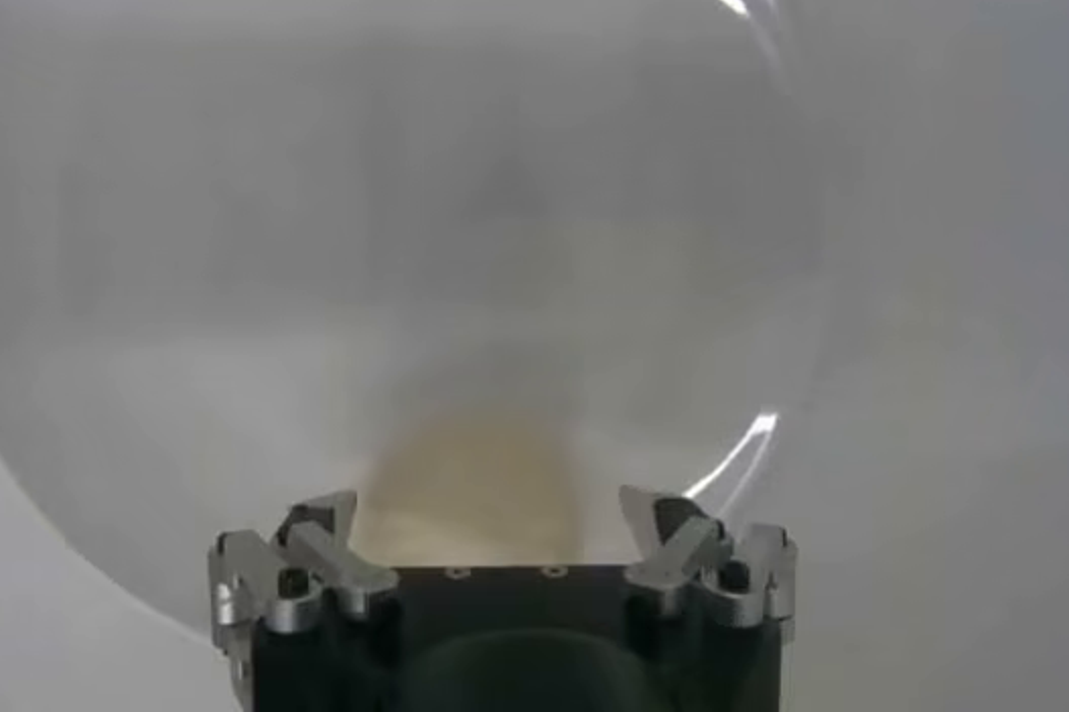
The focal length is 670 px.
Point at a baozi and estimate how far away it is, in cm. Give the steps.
Position in the image: (479, 473)
Opposite edges: (360, 488), (577, 488)
Apparent size = 577 - 360 = 217 px
Physical size ≈ 8.5 cm
Depth = focal length * physical size / apparent size = 670 * 8.5 / 217 = 26.2 cm
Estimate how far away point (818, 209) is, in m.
0.275
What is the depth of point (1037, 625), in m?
0.323
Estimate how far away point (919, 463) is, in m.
0.303
